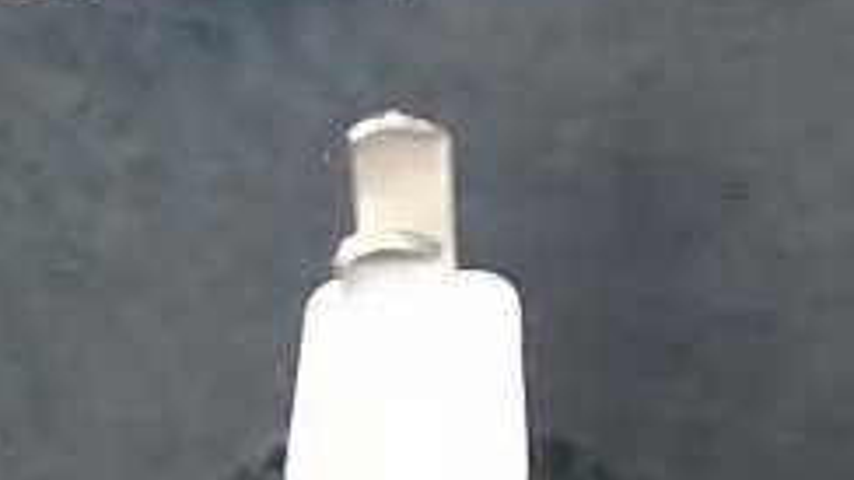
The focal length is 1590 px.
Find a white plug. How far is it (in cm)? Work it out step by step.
Pixel: (407, 425)
Endpoints: (288, 453), (526, 453)
Size in pixels = 526 - 288 = 238 px
Physical size: about 1.6 cm
Depth = focal length * physical size / size in pixels = 1590 * 1.6 / 238 = 10.7 cm
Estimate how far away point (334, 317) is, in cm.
10.8
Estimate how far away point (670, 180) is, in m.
0.129
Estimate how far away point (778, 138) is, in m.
0.128
